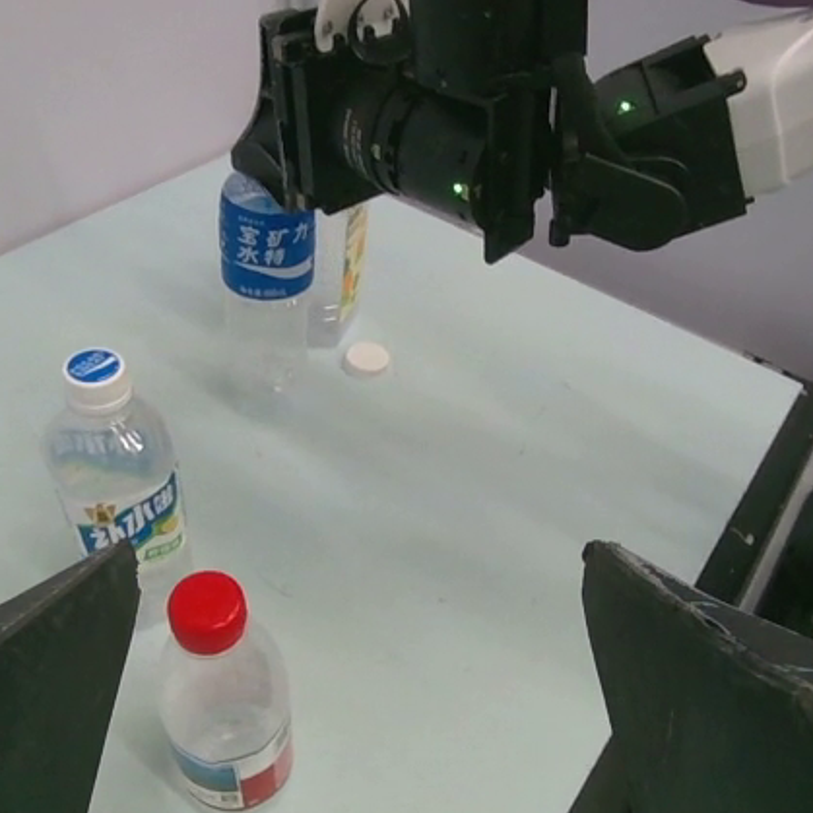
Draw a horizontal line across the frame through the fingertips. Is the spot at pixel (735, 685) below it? Yes.
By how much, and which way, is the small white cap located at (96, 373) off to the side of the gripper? Something like 12.7 cm left.
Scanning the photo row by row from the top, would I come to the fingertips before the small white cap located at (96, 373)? No.
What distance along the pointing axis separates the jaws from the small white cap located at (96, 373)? Around 18.3 cm to go.
